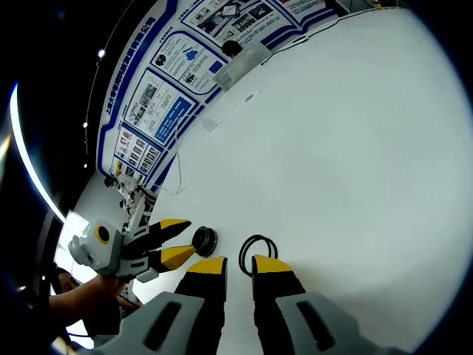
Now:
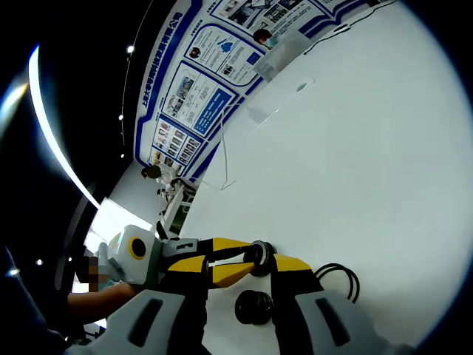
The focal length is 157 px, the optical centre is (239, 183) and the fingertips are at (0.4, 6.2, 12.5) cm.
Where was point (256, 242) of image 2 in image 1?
[200, 227]
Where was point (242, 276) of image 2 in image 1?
[188, 256]
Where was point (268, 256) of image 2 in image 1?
[209, 239]
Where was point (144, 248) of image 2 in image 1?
[108, 235]
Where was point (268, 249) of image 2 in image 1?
[209, 233]
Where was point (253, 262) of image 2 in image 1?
[197, 244]
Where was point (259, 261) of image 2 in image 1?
[202, 243]
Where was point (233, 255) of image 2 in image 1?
[177, 235]
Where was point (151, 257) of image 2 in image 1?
[113, 243]
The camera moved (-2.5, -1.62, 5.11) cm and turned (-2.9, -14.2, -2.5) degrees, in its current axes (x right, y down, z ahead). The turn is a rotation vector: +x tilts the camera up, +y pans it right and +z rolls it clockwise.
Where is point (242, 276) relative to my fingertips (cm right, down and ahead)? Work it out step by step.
Match in image 1: (188, 256)
Lens distortion: too large to triangulate
Depth ~ 15.0 cm
Right of the camera ~ 0.3 cm
Down from the camera ~ 10.2 cm
Offset = (right, down, depth) - fingertips = (0.3, 10.2, 15.0) - (0.4, 6.2, 12.5) = (-0.1, 4.0, 2.5) cm
Between the fingers? no
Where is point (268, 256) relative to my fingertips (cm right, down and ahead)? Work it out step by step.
Match in image 1: (209, 239)
Lens distortion: too large to triangulate
Depth ~ 15.7 cm
Right of the camera ~ 3.2 cm
Down from the camera ~ 8.0 cm
Offset = (right, down, depth) - fingertips = (3.2, 8.0, 15.7) - (0.4, 6.2, 12.5) = (2.8, 1.8, 3.2) cm
Between the fingers? no
